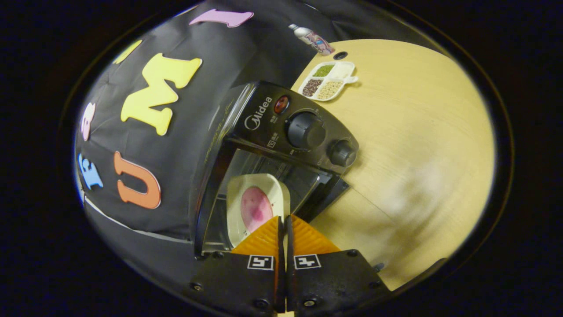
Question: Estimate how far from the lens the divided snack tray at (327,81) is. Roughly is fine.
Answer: 294mm

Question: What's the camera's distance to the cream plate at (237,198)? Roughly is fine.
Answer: 211mm

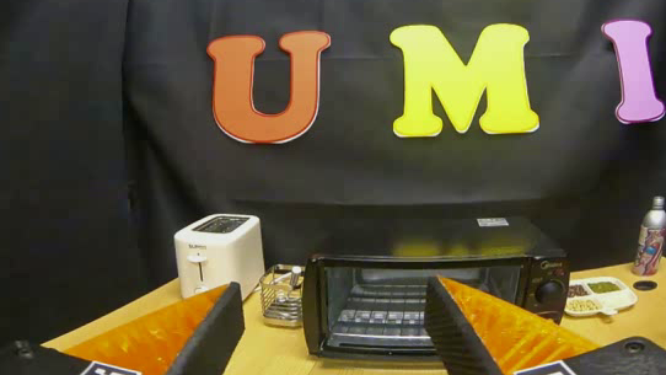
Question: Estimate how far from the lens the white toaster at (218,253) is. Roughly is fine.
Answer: 620mm

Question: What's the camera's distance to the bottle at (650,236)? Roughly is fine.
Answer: 550mm

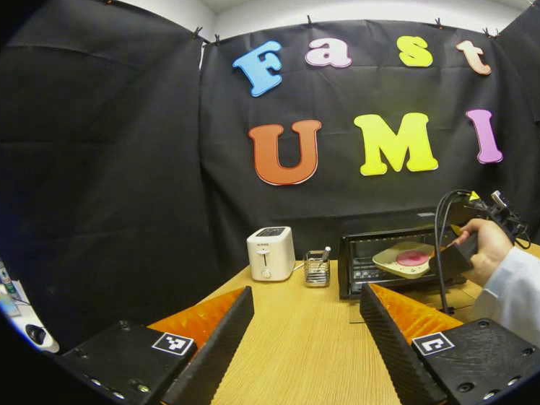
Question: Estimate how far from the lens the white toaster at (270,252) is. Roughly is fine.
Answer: 647mm

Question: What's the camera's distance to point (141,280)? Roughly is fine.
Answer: 757mm

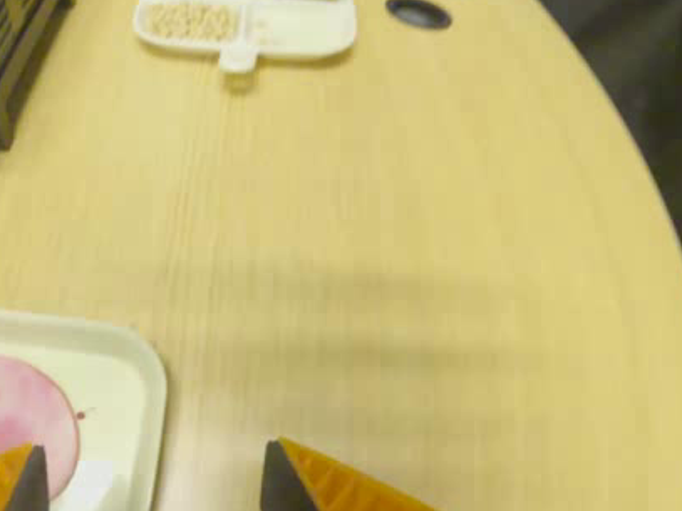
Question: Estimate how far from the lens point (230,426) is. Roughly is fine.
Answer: 215mm

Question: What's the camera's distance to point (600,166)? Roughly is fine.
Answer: 347mm

